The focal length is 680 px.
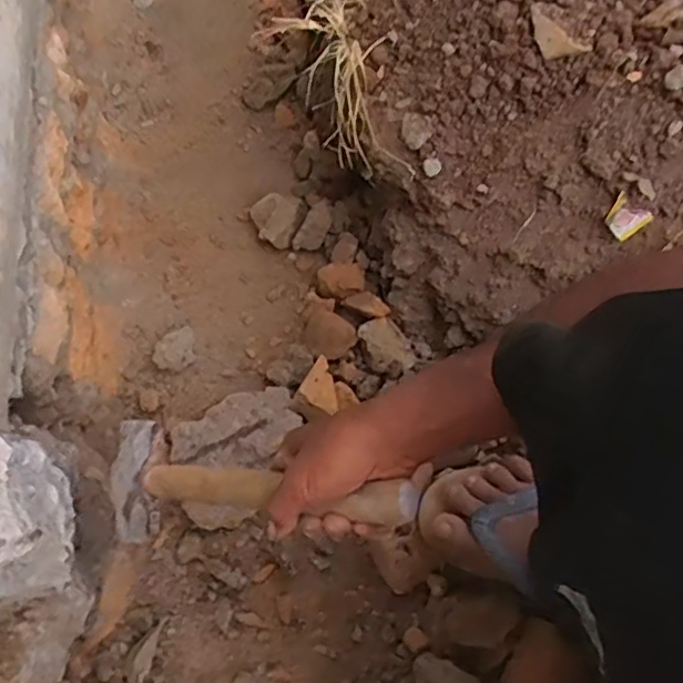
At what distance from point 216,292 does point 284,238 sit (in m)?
0.103

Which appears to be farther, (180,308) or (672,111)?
(180,308)

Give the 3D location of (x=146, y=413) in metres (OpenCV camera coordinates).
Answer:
(-0.213, 0.078, 0.761)

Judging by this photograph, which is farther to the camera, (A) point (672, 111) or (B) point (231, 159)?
(B) point (231, 159)

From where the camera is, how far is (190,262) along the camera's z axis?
0.834m

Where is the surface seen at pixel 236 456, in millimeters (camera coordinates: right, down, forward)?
(-108, 118, 719)

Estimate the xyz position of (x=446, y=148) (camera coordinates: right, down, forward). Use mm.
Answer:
(101, -186, 644)

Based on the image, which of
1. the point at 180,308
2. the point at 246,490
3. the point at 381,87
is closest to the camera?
the point at 246,490

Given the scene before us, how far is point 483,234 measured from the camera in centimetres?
66.9

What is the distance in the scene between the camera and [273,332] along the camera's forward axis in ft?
2.644

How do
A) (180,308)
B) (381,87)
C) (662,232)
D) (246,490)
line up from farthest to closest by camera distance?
(180,308), (381,87), (662,232), (246,490)

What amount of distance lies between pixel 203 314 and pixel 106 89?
0.345 metres

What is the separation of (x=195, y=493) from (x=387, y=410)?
199mm

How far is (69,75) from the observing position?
747 mm

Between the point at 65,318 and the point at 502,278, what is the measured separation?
1.393ft

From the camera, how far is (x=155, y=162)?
2.869 ft

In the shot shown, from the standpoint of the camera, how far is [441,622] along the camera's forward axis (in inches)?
25.74

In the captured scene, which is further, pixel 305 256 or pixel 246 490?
pixel 305 256

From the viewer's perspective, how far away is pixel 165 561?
2.338ft

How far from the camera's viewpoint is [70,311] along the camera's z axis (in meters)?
0.672

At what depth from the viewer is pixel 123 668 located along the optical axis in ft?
2.241

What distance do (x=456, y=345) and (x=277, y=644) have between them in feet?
1.154

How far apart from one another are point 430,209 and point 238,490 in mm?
330
